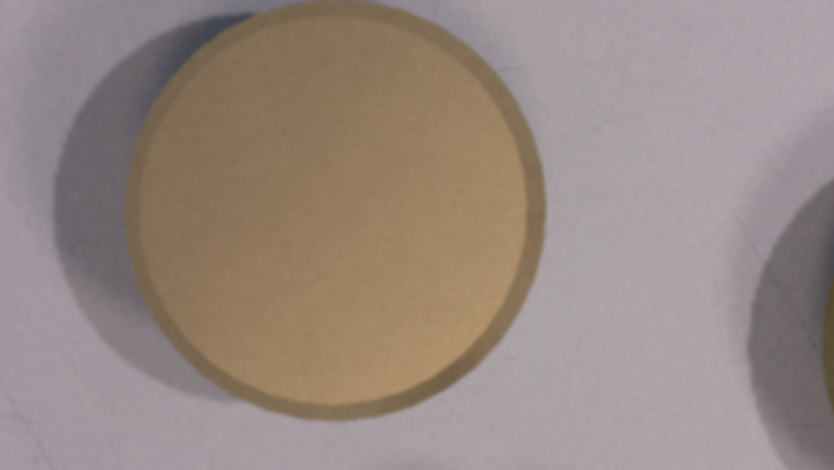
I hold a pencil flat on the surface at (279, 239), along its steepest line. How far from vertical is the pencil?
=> Roughly 90°.
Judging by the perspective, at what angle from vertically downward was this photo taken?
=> Roughly 4°.
